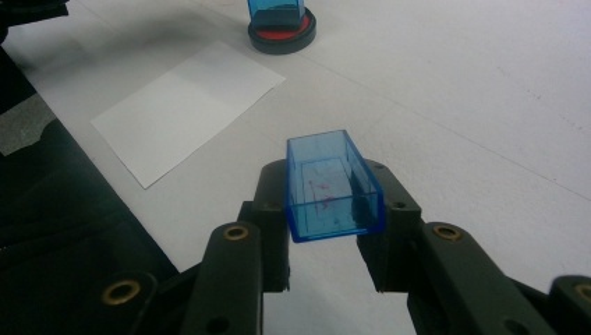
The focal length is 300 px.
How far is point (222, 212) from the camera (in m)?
0.206
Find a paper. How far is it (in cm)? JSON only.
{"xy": [169, 117], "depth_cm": 26.2}
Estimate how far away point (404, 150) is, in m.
0.218
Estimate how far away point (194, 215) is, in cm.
20.7
